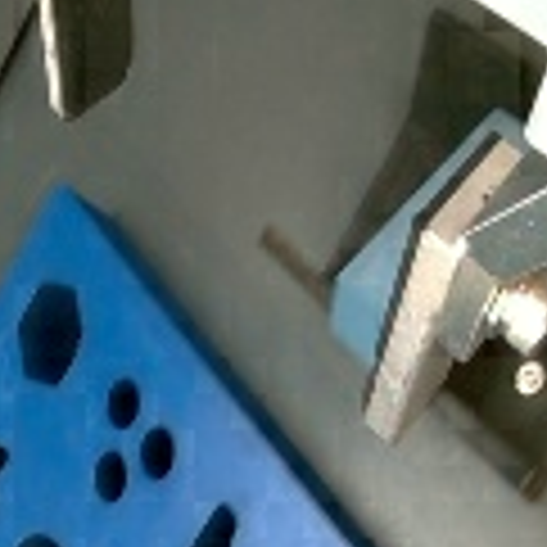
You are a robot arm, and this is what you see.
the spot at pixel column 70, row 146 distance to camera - 43 centimeters
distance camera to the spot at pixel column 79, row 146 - 43 centimeters
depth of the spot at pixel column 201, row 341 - 35 centimeters
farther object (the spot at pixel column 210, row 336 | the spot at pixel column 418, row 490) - the spot at pixel column 210, row 336
